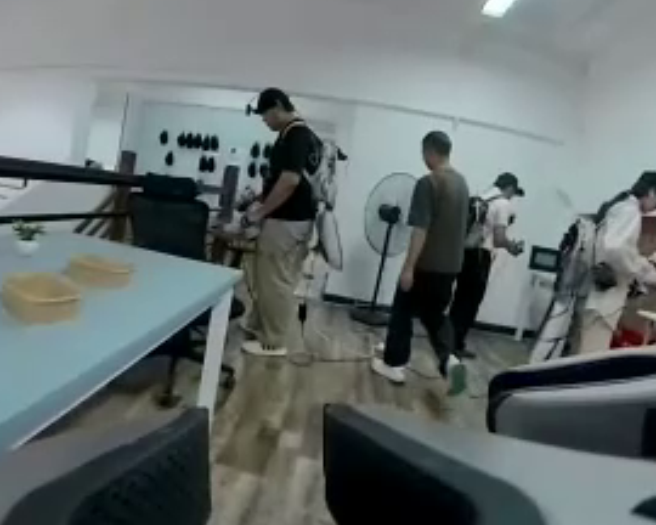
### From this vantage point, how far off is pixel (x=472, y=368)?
291.7 centimeters

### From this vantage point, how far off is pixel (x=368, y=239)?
369.4 centimeters

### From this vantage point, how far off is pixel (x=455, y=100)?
360.8 centimeters

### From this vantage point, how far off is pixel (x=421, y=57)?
353.9 centimeters

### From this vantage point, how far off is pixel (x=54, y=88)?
368.2 centimeters

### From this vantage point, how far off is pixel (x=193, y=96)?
520.4 centimeters

